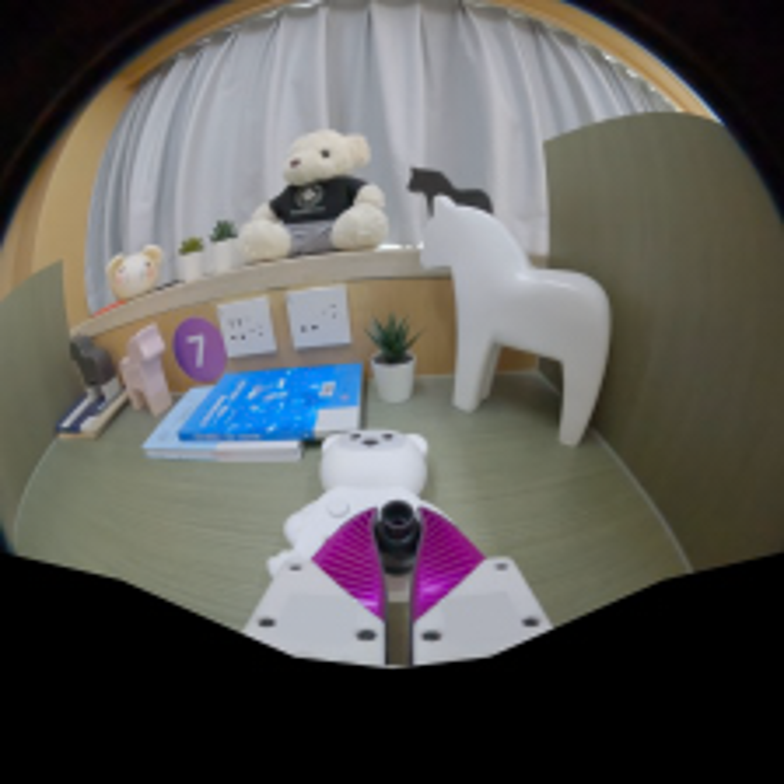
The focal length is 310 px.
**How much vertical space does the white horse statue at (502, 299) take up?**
23.5 cm

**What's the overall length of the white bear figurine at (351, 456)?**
8.3 cm

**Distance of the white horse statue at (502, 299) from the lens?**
29.4 cm

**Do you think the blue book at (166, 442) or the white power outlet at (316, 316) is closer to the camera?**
The blue book

